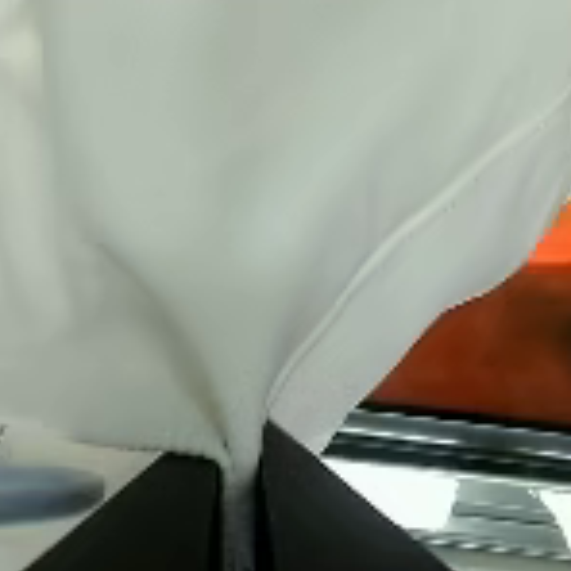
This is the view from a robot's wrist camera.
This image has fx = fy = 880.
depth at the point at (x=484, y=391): 41.7 centimetres.
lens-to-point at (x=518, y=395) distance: 41.7 centimetres.
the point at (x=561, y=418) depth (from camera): 41.9 centimetres.
